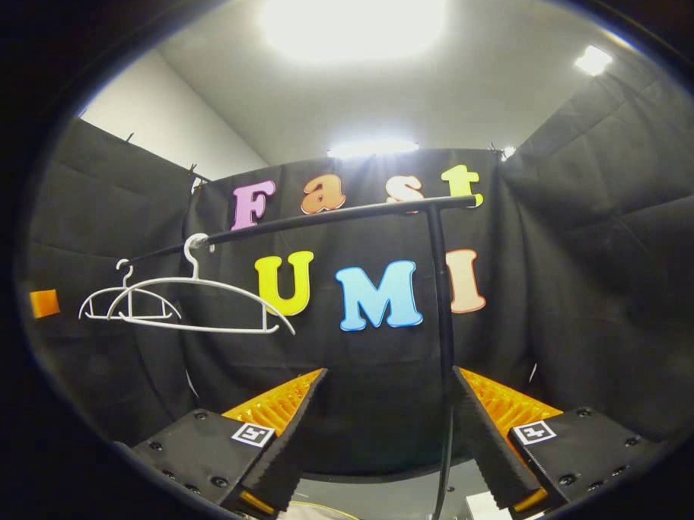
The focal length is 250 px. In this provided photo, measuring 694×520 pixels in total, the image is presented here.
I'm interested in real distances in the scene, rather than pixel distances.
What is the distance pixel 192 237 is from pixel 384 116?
2611mm

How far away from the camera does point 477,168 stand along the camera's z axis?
3.499 ft

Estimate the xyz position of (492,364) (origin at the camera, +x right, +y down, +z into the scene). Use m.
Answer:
(0.594, 0.505, 0.795)

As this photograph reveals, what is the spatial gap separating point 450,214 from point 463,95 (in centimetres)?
196.3

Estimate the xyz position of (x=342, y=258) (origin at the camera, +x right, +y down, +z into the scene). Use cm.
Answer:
(-2.2, -0.6, 105.2)

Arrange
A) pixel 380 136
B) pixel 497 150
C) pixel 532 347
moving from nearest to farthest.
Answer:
pixel 532 347 → pixel 497 150 → pixel 380 136

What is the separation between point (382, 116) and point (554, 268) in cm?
246.3

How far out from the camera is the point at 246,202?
4.152 ft

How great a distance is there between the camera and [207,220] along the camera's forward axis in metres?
1.24

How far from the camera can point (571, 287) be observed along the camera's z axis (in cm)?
54.9

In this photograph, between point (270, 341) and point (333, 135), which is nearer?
point (270, 341)

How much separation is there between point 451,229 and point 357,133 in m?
2.20

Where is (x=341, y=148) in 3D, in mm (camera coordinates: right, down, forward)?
(-128, -1571, 2745)

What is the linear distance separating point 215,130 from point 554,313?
10.747 feet

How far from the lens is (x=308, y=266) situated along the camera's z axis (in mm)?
1067

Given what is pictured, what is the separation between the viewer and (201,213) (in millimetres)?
1245

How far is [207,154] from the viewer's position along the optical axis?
80.29 inches

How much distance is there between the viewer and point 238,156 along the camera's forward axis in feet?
8.18

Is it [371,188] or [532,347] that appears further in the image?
[371,188]

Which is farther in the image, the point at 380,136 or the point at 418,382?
the point at 380,136

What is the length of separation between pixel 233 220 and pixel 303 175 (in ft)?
1.57

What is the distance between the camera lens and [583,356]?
1.394 ft

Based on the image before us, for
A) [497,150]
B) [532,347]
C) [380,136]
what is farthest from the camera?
[380,136]
